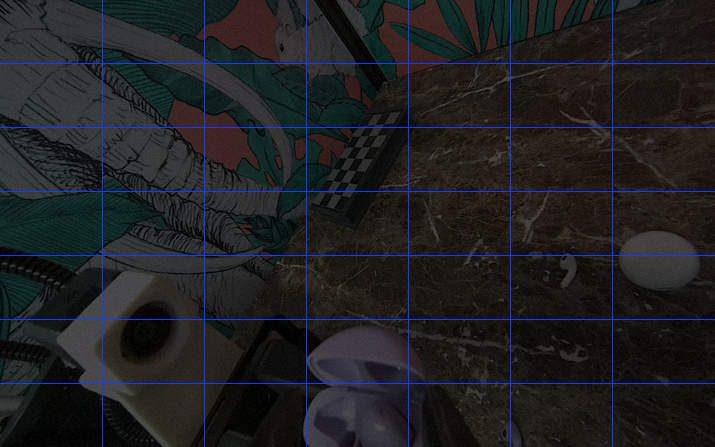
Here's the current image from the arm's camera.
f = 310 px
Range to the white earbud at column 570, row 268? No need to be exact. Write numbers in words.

Three hundred two millimetres

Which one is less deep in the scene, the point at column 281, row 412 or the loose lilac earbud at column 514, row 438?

The point at column 281, row 412

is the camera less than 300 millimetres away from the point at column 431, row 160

No

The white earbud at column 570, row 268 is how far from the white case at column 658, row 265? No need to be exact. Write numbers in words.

Sixty-four millimetres

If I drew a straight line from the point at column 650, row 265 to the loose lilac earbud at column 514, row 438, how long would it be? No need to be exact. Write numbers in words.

One hundred eighty-one millimetres

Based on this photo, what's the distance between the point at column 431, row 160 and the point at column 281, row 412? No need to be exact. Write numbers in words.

Four hundred ninety-nine millimetres

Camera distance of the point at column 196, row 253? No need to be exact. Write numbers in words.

Six hundred twenty-two millimetres

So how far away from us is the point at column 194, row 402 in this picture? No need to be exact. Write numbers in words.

One hundred forty-eight millimetres

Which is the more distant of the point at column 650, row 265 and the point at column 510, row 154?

The point at column 510, row 154

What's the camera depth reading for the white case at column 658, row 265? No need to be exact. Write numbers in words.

Two hundred fifty-three millimetres

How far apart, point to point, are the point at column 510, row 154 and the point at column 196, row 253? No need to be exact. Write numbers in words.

Five hundred ninety-four millimetres

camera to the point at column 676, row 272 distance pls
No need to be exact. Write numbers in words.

Two hundred forty-four millimetres

